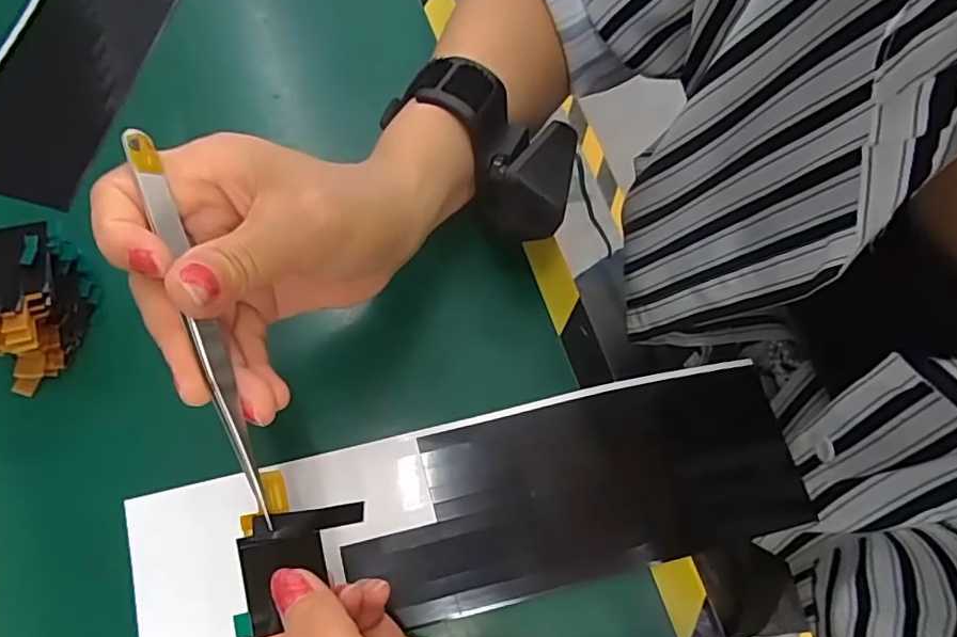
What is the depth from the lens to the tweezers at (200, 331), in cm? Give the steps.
Edges: (129, 128), (271, 524)
Real span parallel to the image plane: about 13.8 cm
Span in pixels = sqrt((271 - 129)^2 + (524 - 128)^2) = 421 px
Focal length: about 600 px
Depth = focal length * real span / span in pixels = 600 * 13.8 / 421 = 19.7 cm
